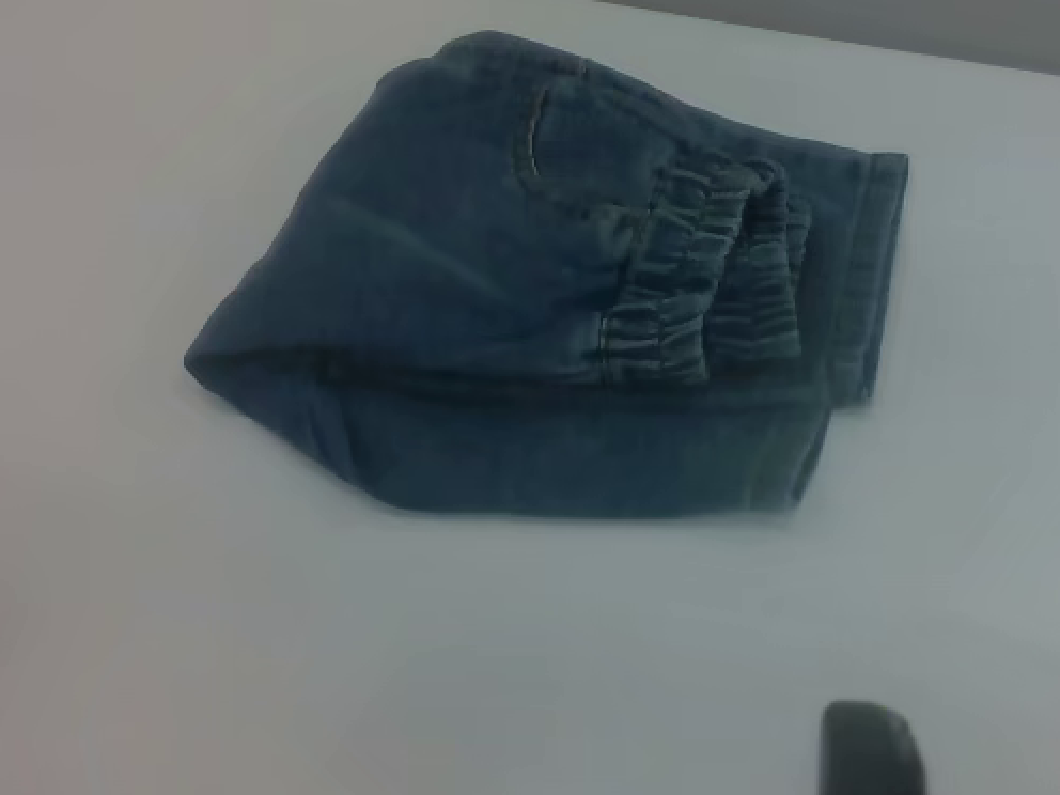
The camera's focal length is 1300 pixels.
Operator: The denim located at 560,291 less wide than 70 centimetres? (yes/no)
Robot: Yes
